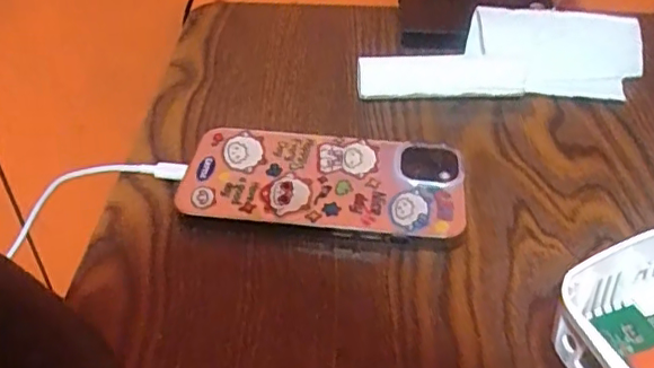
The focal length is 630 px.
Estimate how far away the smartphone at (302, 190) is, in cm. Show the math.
Edges: (180, 181), (466, 205)
Actual span parallel to the image plane: about 14.7 cm
Span in pixels = sqrt((466 - 180)^2 + (205 - 181)^2) = 287 px
Distance = focal length * actual span / span in pixels = 630 * 14.7 / 287 = 32.3 cm
